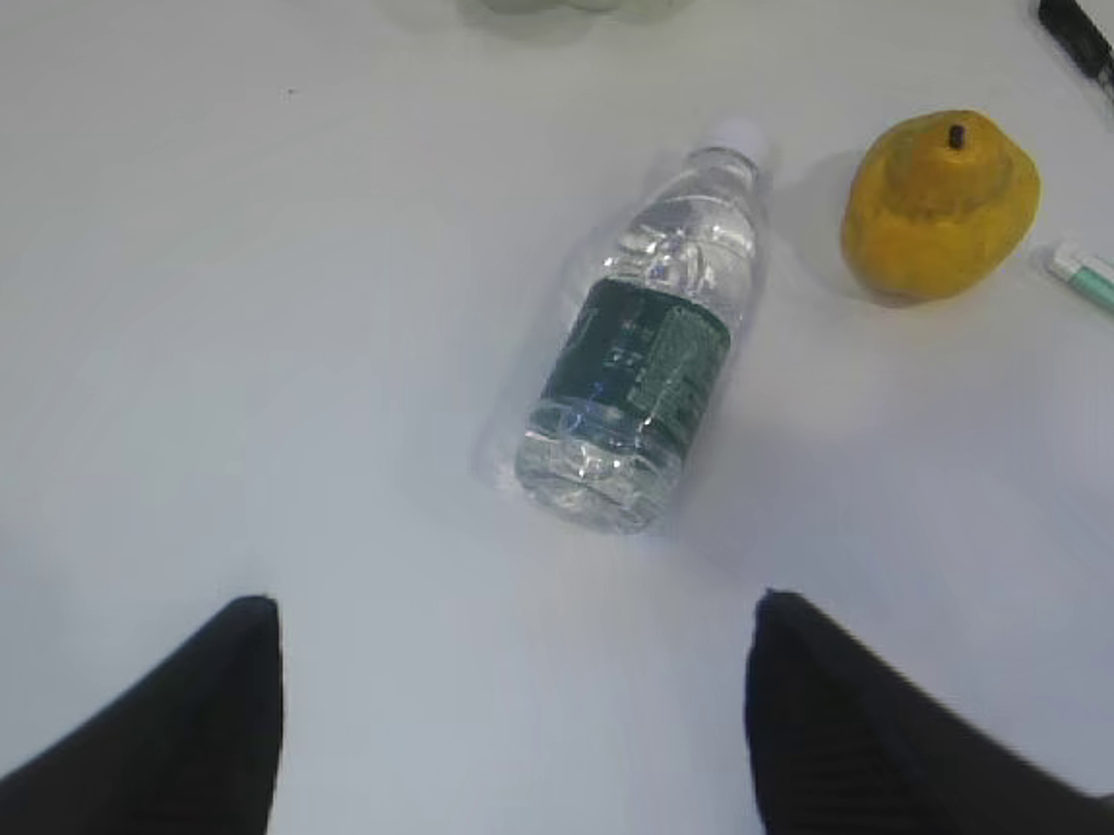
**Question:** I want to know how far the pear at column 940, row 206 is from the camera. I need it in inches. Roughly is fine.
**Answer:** Roughly 14 in

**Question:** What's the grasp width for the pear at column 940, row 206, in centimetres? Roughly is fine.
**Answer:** Roughly 8 cm

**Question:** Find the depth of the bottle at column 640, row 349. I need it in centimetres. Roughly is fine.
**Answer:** Roughly 34 cm

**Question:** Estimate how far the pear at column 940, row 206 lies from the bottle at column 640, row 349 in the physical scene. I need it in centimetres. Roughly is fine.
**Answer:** Roughly 12 cm

